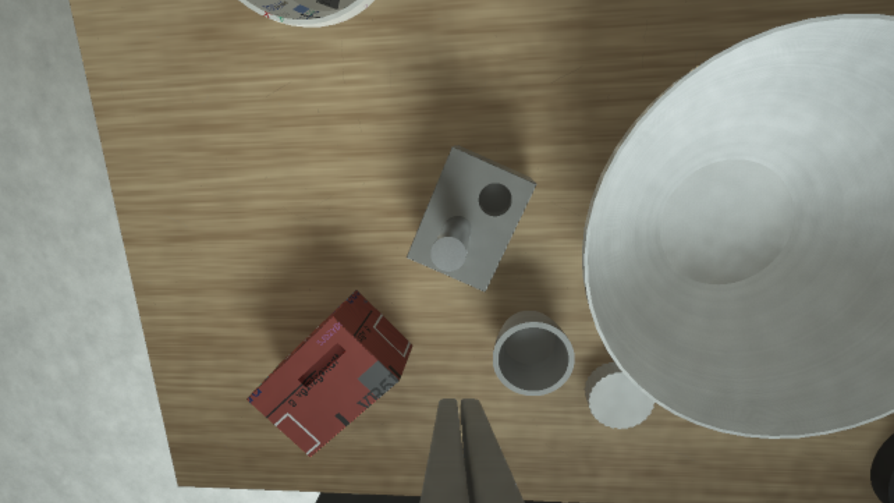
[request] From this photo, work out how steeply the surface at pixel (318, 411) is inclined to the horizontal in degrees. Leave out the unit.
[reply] 0
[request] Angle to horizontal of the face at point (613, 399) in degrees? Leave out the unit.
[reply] 0
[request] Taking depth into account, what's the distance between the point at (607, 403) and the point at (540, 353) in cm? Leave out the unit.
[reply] 6
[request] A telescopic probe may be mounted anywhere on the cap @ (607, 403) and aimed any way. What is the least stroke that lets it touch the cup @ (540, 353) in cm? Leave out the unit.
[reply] 3
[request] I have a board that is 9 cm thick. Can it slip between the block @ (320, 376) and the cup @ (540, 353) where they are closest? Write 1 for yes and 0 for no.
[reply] 0
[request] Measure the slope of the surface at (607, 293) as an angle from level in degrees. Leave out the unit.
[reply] 54
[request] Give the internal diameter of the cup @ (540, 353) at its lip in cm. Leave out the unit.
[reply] 5
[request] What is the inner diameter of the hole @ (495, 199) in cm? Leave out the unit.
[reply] 2
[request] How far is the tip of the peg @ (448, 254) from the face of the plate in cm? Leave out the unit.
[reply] 6
